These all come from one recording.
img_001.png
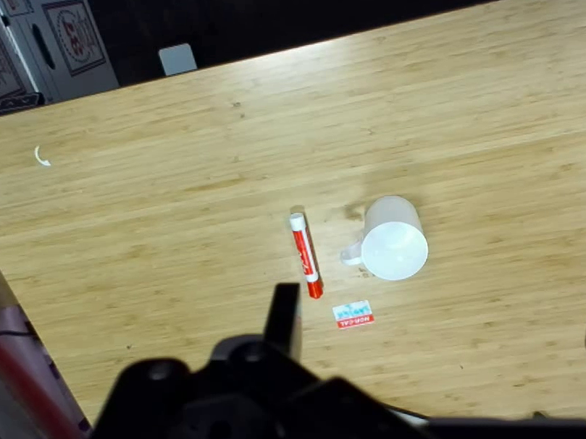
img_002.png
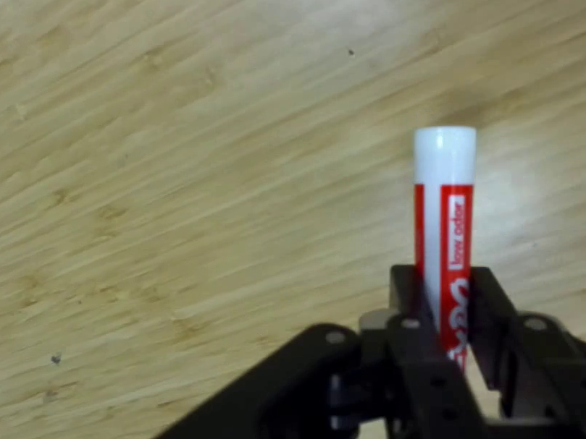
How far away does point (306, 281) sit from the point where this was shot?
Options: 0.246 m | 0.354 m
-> 0.246 m
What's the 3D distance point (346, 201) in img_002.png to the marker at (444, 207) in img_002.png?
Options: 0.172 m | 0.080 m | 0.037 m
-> 0.080 m
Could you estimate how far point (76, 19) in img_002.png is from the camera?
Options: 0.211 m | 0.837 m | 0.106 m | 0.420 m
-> 0.211 m
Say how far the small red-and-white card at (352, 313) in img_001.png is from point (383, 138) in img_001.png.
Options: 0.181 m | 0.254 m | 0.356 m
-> 0.254 m
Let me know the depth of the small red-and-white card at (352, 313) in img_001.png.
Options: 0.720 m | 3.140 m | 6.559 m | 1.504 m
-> 0.720 m
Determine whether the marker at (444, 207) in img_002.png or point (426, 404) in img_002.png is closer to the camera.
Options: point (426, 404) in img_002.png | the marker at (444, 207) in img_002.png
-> point (426, 404) in img_002.png
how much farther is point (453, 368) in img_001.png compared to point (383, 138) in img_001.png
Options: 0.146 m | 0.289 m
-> 0.146 m
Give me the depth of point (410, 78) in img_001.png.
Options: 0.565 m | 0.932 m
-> 0.565 m
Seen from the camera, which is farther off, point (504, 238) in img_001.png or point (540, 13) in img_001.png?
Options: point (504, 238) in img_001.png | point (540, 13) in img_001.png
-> point (504, 238) in img_001.png
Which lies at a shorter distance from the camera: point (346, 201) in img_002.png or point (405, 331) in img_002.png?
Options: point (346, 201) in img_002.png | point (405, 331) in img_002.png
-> point (405, 331) in img_002.png
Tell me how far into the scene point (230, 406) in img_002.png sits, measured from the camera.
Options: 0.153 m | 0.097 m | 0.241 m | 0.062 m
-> 0.097 m
